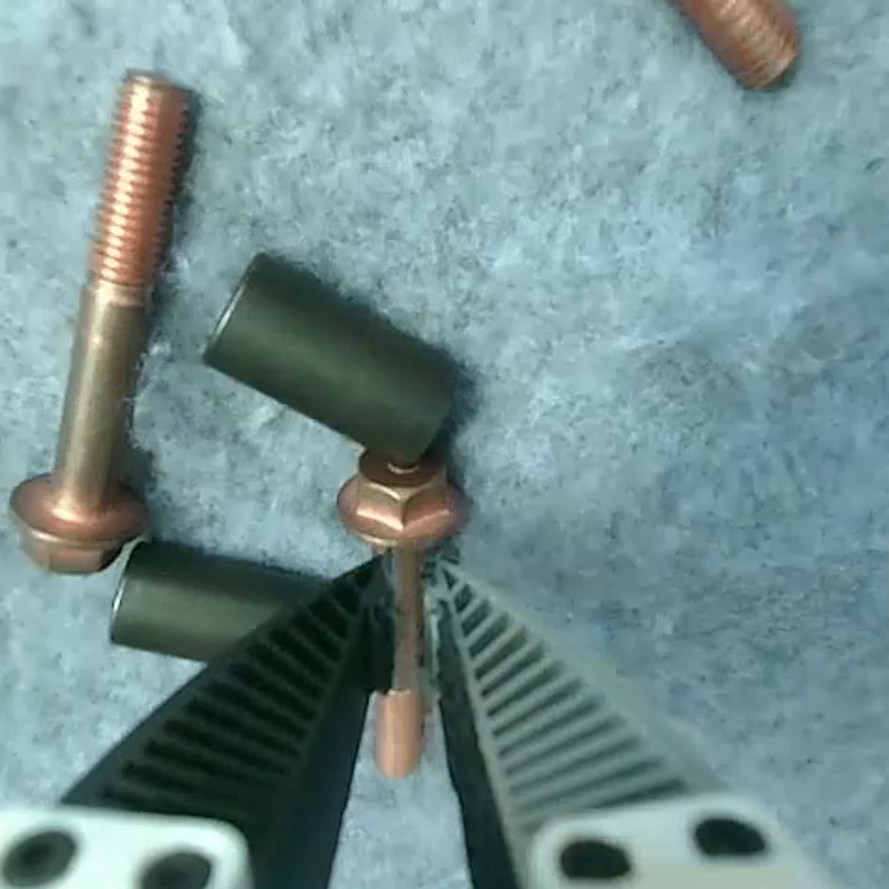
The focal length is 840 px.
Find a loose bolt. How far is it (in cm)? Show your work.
Position in the image: (100, 356)
Endpoints: (61, 572), (188, 91)
Apparent size = sqrt((188 - 61)^2 + (572 - 91)^2) = 497 px
Real size: about 7.5 cm
Distance = focal length * real size / apparent size = 840 * 7.5 / 497 = 12.7 cm
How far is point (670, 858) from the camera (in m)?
0.068
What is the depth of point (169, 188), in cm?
11.7
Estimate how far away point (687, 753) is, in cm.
8.1
